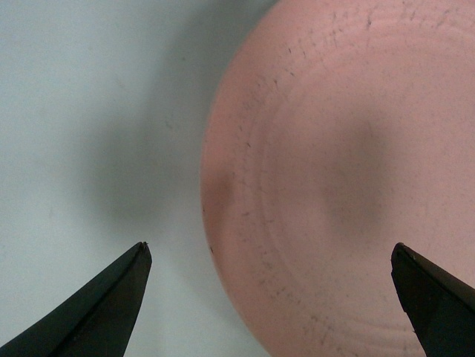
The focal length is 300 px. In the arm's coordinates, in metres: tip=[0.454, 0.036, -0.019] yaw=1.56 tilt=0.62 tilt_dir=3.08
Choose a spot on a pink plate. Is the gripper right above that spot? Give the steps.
Pink plate: pixel (338, 150)
Spot straight below the gripper: (249, 234)
Error right in the picture ~ 0.047 m
Error up in the picture ~ 0.045 m
Picture right, in the arm's axes = (cos(yaw), sin(yaw)) = (cos(1.56), sin(1.56)) = (0.011, 1.000)
Picture up, in the arm's axes = (-sin(yaw), cos(yaw)) = (-1.000, 0.011)
Move = error right * picture right + error up * picture up = 0.047 * (0.011, 1.000) + 0.045 * (-1.000, 0.011) = (-0.044, 0.047) m
Target = tip + move = (0.454, 0.036) + (-0.044, 0.047) = (0.410, 0.083) m
Length of the move = sqrt((-0.044)**2 + 0.047**2) = 0.064 m
Lined up (within 0.02 m)? 0.064 >= 0.02, so no
